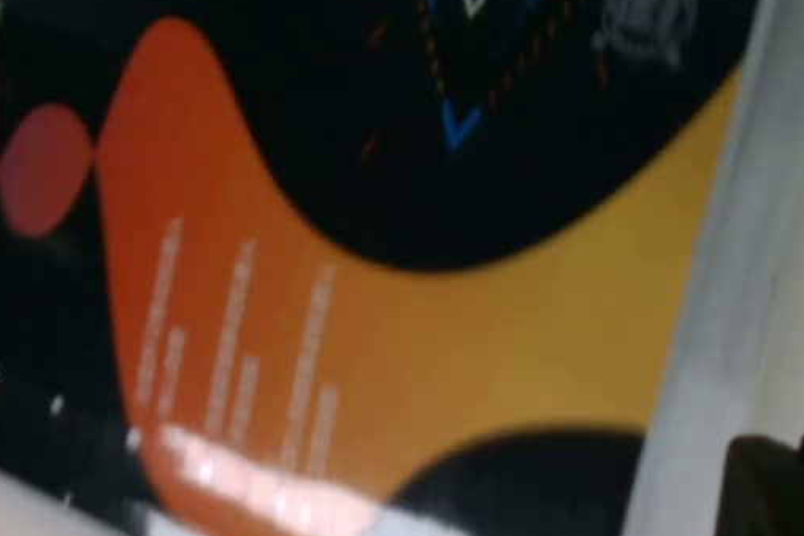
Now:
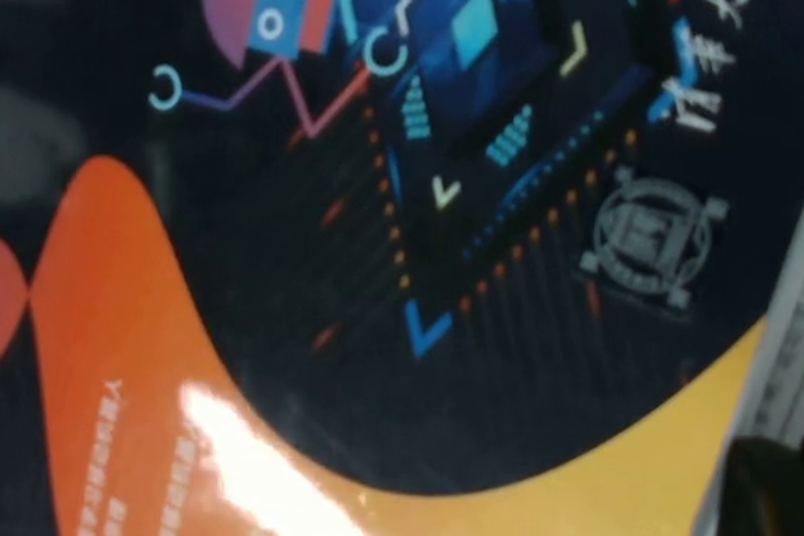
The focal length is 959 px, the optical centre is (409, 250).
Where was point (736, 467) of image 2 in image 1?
on the gripper
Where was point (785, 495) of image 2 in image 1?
on the gripper
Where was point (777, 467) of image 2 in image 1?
on the gripper
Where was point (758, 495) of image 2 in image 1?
on the gripper
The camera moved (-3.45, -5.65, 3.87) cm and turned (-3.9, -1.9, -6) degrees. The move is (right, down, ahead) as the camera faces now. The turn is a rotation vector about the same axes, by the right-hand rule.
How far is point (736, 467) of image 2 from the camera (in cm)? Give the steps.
Match in image 1: it moves with the camera, so can't triangulate
Depth by eye ~ 11.1 cm
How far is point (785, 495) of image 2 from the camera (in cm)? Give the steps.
Match in image 1: it moves with the camera, so can't triangulate
Depth by eye ~ 9.8 cm
